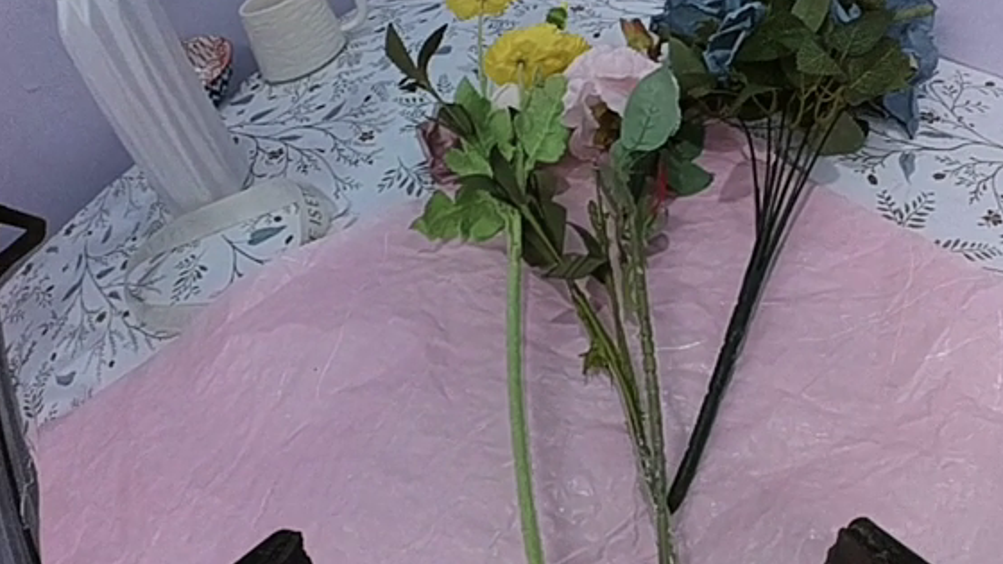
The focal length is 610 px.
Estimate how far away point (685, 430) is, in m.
0.27
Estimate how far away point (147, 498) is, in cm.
27.3
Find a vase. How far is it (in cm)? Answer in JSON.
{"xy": [120, 40], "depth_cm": 32.5}
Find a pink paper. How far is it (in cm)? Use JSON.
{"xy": [912, 394], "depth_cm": 25.1}
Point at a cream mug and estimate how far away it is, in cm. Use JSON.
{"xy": [296, 31], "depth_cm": 54.7}
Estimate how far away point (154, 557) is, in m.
0.25
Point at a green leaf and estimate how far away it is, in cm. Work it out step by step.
Pixel: (651, 120)
Endpoints: (625, 110), (679, 110)
Size in pixels = 679 − 625 = 54 px
True size ≈ 3.1 cm
Depth = focal length × true size / size in pixels = 610 × 3.1 / 54 = 35.0 cm
